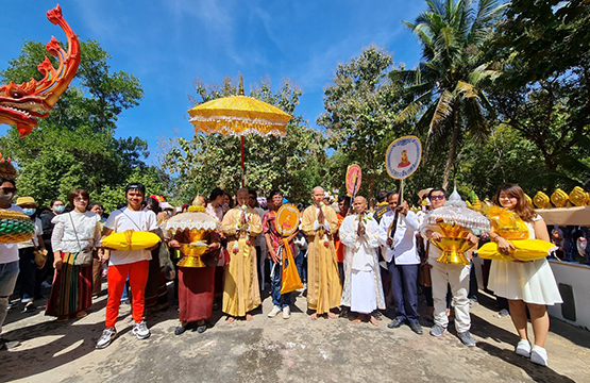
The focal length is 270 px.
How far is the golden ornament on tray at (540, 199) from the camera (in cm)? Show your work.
Edge pixels: (532, 199), (550, 199)
True size: about 28.6 cm
Apparent size = 550 - 532 = 18 px
Depth = focal length * true size / apparent size = 270 * 28.6 / 18 = 429.0 cm
